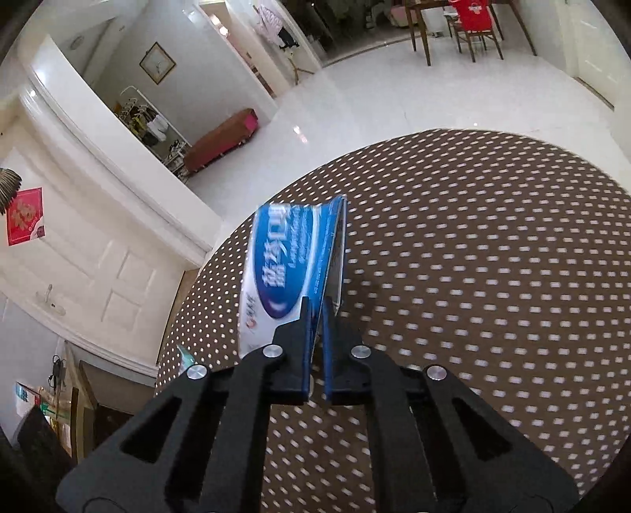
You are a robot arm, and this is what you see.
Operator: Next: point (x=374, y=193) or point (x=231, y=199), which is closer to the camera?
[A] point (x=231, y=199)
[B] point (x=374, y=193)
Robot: [B] point (x=374, y=193)
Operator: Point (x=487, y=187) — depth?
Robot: 0.5 ft.
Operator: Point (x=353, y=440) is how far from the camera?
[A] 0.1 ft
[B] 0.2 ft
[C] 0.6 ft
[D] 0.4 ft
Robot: [D] 0.4 ft
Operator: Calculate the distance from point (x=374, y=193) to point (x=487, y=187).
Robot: 0.3 ft.
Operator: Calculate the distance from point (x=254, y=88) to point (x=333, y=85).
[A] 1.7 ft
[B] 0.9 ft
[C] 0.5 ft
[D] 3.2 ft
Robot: [D] 3.2 ft
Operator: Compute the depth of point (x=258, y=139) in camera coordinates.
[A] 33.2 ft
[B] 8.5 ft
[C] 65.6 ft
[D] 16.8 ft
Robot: [B] 8.5 ft
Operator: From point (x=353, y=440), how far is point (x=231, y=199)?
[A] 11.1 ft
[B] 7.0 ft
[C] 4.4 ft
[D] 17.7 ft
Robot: [B] 7.0 ft
